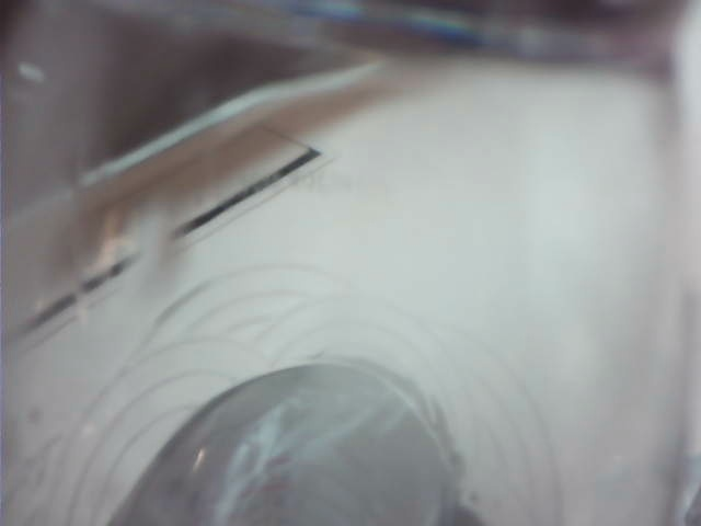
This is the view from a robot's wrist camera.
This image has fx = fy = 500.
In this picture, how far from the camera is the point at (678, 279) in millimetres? around 279 mm
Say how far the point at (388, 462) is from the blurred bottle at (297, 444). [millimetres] around 43 mm
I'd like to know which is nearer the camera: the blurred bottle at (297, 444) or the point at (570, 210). the blurred bottle at (297, 444)
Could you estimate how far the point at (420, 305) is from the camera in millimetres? around 292 mm
